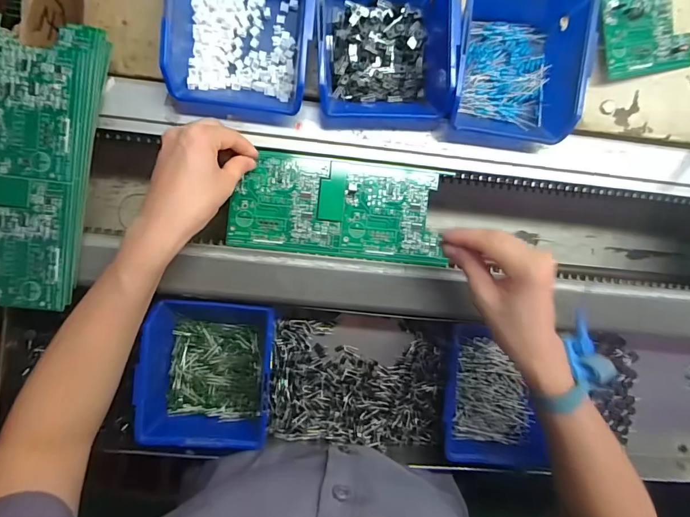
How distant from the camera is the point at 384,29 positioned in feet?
1.295

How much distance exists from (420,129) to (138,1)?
0.966 ft

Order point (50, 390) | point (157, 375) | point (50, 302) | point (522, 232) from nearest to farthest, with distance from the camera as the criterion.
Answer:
point (50, 390), point (50, 302), point (157, 375), point (522, 232)

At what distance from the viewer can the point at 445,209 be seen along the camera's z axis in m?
0.538

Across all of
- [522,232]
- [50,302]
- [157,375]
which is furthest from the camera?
[522,232]

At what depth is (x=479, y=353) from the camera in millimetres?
437

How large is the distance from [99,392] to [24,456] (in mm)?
61

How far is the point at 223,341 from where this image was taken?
44.0 cm

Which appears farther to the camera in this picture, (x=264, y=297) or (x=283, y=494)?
(x=264, y=297)

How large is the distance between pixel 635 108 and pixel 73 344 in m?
0.578

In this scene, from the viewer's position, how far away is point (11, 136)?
0.348 m

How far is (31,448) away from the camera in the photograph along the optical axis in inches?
12.19

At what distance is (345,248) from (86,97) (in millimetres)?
262

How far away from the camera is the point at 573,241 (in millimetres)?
531

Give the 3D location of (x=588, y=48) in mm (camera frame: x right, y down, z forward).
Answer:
(217, -187, 366)

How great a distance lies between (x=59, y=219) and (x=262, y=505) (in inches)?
11.21

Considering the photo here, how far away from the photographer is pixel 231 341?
440mm

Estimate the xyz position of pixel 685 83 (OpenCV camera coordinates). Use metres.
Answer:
(0.366, -0.188, 0.441)

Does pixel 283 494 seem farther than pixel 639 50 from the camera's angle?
No

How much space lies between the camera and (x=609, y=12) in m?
0.403

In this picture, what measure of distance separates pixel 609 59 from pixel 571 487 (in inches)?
16.01

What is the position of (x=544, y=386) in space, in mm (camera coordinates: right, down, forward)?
(157, 101, 323)

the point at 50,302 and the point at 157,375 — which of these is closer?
the point at 50,302
